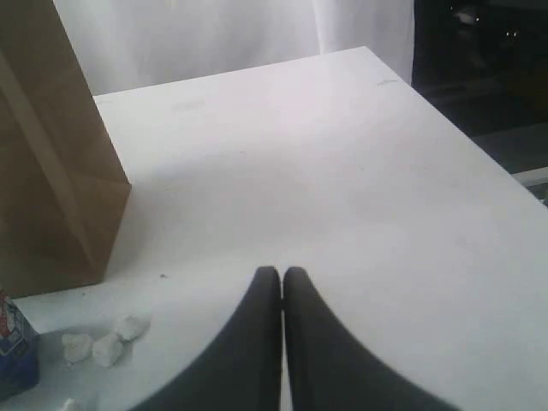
Prompt: Need the closer of point (161, 232) and point (196, 331) to the camera.
Response: point (196, 331)

Prompt: Need the closer of point (168, 186) and point (16, 157) to the camera.
Response: point (16, 157)

Prompt: Need the closer of point (508, 317) and point (398, 232) to the camera.
Response: point (508, 317)

Prompt: What's the depth to point (336, 34) in cm?
Response: 75.0

Prompt: Next, the distance between point (161, 232) and point (196, 331). In cm, please.
Response: 12.3

